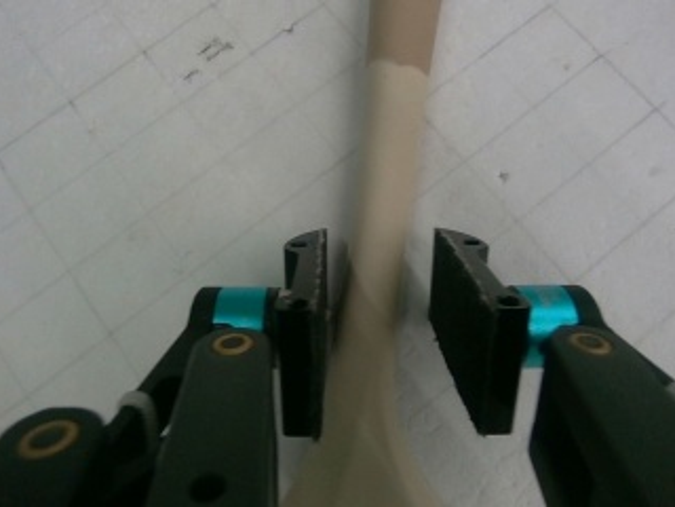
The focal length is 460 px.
Query: Looking at this photo, is the point at (235, 119) farther from the camera than the point at (460, 315)? Format: JSON
Result: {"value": true}
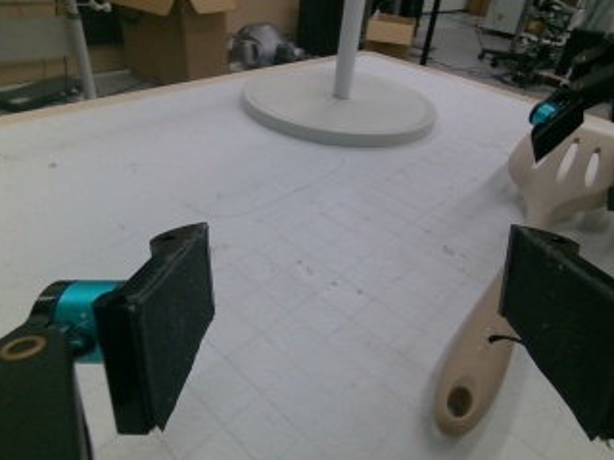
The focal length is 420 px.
Query: Looking at this photo, is the point at (171, 269) farther from the camera than the point at (290, 416)? Format: JSON
Result: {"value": false}
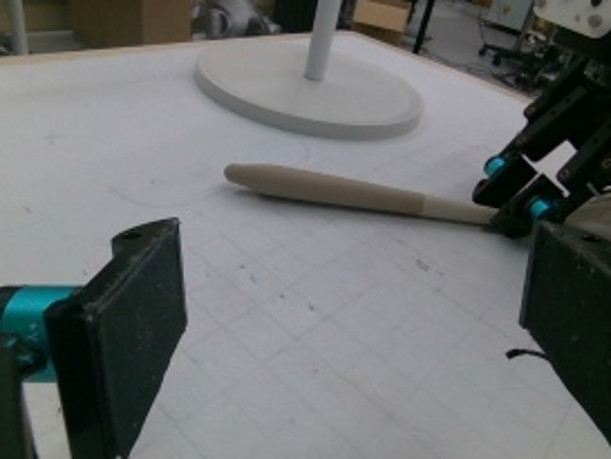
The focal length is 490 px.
Query: Looking at this photo, is the point at (336, 292) farther from the camera than the point at (495, 231)? Format: JSON
Result: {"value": false}
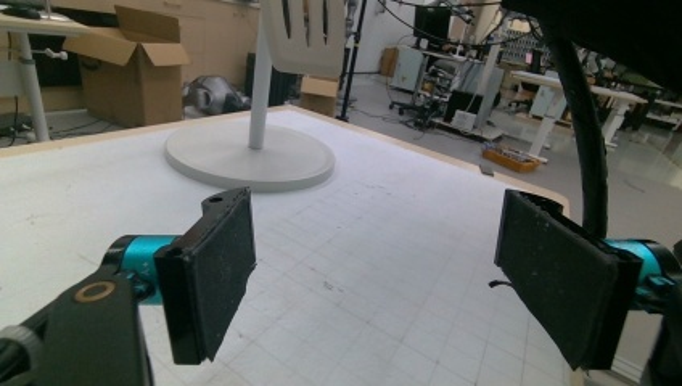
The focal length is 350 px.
Query: Looking at this photo, is the point at (591, 291) farther from the camera than the point at (523, 123)? Format: JSON
Result: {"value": false}
